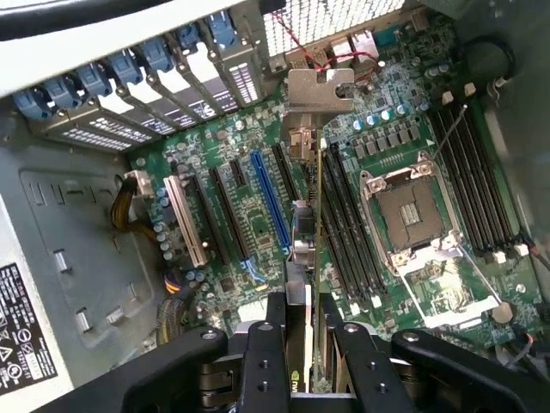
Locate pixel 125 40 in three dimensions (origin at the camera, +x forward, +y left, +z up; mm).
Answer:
(162, 72, 82)

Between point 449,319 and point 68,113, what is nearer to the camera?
point 68,113

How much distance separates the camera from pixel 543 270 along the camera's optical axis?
0.975ft

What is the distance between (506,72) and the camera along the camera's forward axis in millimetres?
262

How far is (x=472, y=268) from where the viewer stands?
0.308 metres

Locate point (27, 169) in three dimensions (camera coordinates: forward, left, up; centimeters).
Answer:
(19.9, 14.7, 2.5)

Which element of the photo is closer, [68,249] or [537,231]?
[68,249]

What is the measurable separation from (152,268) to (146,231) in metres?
0.036

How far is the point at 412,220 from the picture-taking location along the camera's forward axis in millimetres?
309

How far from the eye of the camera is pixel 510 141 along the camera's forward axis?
0.286 metres

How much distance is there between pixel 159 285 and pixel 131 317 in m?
0.060

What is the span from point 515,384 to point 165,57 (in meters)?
0.210

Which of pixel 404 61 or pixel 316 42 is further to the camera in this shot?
pixel 404 61

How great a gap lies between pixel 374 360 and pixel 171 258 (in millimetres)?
265

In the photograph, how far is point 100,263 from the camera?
0.238 metres

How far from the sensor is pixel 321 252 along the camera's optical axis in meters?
0.316

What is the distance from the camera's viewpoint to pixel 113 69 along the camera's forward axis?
0.193 meters

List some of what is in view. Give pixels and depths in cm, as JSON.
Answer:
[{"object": "processor socket", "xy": [413, 211], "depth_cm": 30.9}]
